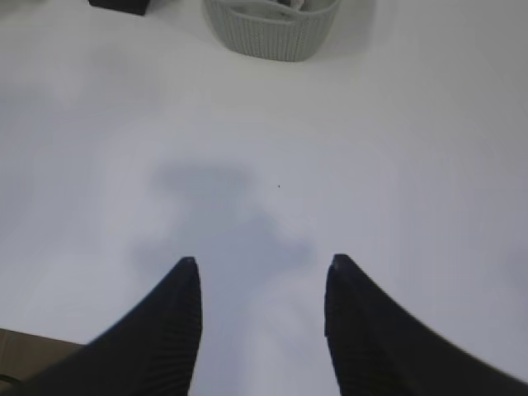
- fingertip plane to the basket at pixel [266, 29]: 0.353 m
- the basket at pixel [266, 29] left/right from fingers: Right 0.013 m
- wrist image vertical delta from the tool axis to the basket at pixel [266, 29]: Up 0.043 m
